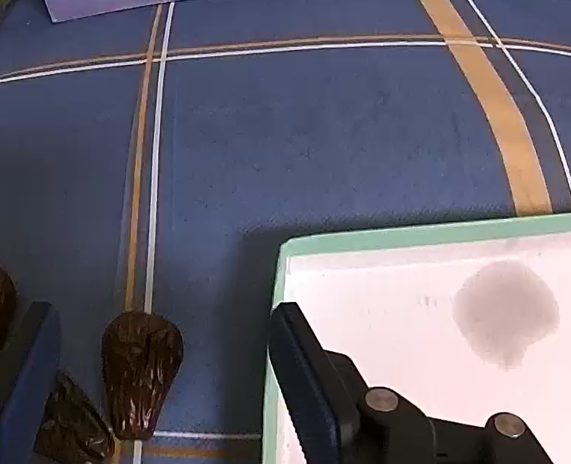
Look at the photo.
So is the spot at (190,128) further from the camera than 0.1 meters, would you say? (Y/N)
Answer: Y
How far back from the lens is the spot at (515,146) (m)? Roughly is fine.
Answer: 0.24 meters
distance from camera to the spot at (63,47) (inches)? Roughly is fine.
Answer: 11 inches
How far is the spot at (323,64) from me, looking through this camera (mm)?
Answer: 270 millimeters
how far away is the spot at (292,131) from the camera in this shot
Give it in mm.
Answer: 245 millimeters
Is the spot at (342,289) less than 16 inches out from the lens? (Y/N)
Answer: Y
